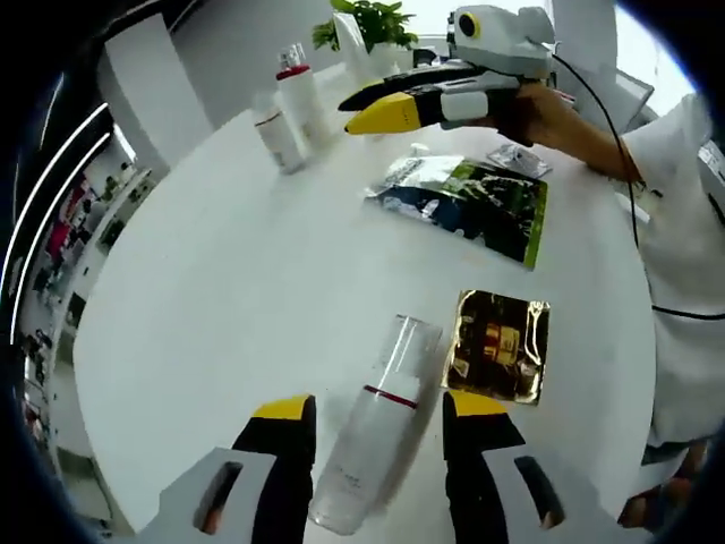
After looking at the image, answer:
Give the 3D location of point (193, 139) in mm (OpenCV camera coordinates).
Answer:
(-1859, -1502, 1593)

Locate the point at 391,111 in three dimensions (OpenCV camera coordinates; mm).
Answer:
(12, -113, 126)

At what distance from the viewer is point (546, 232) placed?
0.160m

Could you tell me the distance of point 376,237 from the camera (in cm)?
18.5

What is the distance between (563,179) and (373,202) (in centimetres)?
22.4

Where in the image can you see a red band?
(295, 71)

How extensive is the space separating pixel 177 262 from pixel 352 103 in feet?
0.911

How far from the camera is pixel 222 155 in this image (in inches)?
16.05

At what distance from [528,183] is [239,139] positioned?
23.75 inches

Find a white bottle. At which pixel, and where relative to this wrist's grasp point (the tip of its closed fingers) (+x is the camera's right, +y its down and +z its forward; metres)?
(372, 444), offset (0.002, 0.021, -0.034)

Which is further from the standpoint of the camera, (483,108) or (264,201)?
(264,201)

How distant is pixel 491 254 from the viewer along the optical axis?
0.159m

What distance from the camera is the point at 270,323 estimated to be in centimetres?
16.2

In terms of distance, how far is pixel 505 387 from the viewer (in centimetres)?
11.3

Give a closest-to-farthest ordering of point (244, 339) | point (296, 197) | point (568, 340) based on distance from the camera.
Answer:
point (568, 340), point (244, 339), point (296, 197)

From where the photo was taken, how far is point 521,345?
12.2 cm

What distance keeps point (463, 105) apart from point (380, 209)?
0.113 m

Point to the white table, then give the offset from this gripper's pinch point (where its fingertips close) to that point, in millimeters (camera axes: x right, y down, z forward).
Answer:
(227, 295), offset (-127, -42, 61)

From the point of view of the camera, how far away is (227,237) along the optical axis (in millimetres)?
228

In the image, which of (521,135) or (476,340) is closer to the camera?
(476,340)
